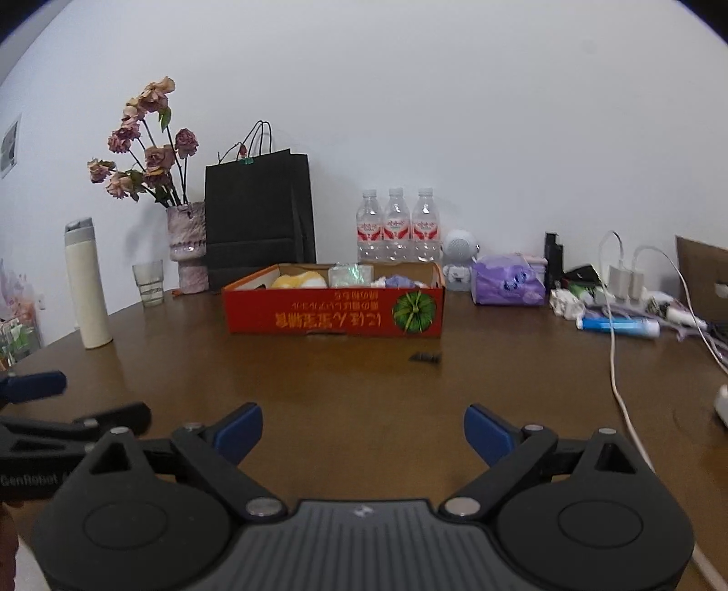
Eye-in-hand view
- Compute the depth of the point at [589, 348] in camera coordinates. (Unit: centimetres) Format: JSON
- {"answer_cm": 38.5}
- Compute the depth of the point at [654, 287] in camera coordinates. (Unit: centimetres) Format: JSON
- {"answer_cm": 65.7}
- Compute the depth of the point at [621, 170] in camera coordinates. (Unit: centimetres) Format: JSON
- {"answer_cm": 58.6}
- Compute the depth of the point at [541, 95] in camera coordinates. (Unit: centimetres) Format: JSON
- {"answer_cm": 57.6}
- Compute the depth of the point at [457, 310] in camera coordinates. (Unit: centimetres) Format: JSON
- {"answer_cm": 56.4}
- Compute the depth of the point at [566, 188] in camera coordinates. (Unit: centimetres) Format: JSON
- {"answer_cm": 64.2}
